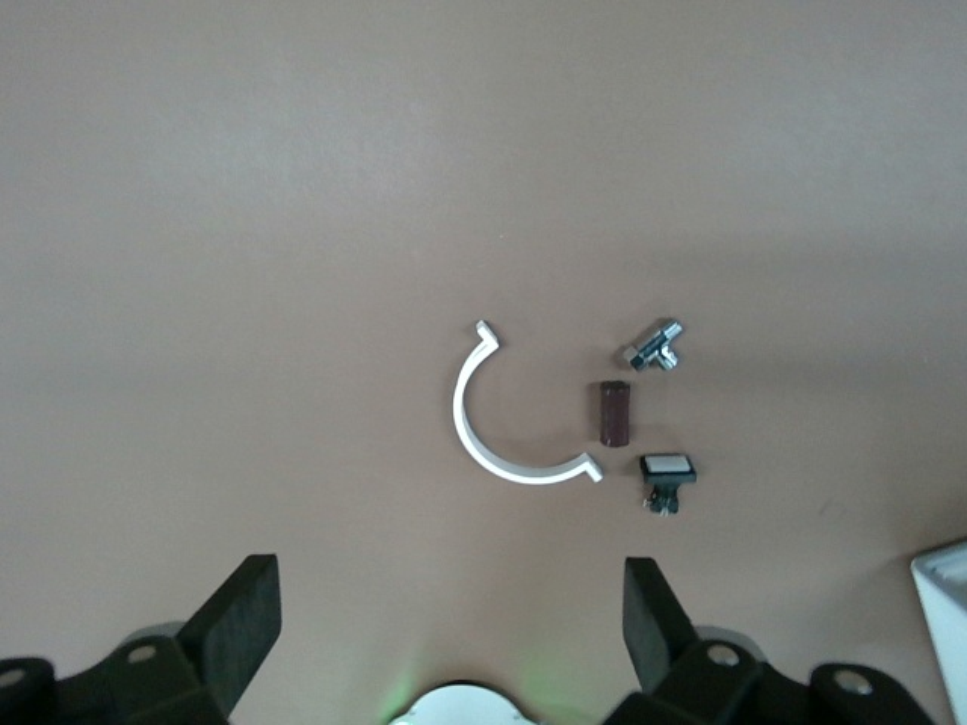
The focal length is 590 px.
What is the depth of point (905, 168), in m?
0.52
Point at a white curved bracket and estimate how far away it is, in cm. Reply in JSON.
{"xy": [522, 475], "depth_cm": 60.4}
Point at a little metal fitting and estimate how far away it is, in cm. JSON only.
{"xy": [656, 351], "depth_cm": 55.4}
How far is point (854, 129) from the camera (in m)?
0.51
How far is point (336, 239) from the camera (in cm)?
56.1
